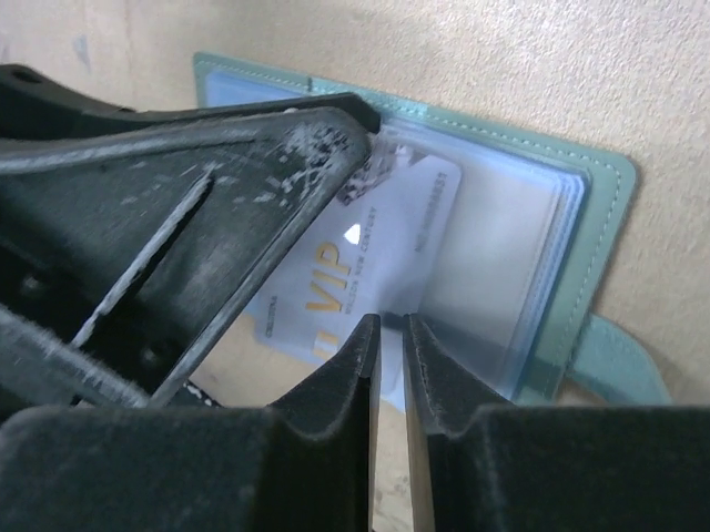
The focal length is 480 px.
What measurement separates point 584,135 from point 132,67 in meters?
0.208

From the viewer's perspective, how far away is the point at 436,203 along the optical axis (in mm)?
138

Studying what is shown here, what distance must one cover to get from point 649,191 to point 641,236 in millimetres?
11

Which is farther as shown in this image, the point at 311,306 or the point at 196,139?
the point at 311,306

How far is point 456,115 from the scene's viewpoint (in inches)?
5.13

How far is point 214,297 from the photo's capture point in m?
0.118

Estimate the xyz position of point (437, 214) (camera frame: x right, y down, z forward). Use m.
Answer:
(0.024, -0.015, 0.138)

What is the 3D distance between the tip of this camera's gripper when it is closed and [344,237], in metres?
0.031

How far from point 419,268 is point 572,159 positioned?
0.054 metres

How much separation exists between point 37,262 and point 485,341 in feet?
0.388

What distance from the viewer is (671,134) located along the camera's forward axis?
0.322 feet

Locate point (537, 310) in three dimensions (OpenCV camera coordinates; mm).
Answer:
(51, 12, 129)

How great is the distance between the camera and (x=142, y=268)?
0.382 ft

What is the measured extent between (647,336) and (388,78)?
100 millimetres

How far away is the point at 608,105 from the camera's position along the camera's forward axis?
0.105m

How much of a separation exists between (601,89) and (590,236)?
0.114 ft

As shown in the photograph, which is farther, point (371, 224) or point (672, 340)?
point (371, 224)

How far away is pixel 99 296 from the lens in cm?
12.1

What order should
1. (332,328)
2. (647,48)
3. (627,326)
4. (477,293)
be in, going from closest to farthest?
1. (647,48)
2. (627,326)
3. (477,293)
4. (332,328)

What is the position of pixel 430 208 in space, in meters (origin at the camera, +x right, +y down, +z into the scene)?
(0.022, -0.017, 0.139)

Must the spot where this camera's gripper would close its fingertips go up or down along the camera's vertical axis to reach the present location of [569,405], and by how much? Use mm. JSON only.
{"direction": "down", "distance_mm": 22}

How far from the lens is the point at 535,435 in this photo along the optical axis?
0.032m

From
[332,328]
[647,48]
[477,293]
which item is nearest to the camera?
[647,48]

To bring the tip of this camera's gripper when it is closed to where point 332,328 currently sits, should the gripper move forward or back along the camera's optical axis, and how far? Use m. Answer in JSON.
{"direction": "forward", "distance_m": 0.020}

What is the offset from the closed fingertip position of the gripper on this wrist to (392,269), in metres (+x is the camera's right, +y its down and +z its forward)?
(0.000, -0.017, 0.001)

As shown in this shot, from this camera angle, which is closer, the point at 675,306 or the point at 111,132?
the point at 675,306

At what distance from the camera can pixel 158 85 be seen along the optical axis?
0.733 ft
